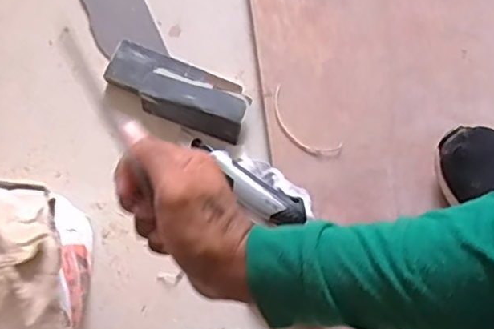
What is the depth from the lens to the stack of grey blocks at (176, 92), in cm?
66.5
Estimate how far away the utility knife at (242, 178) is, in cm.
64.3
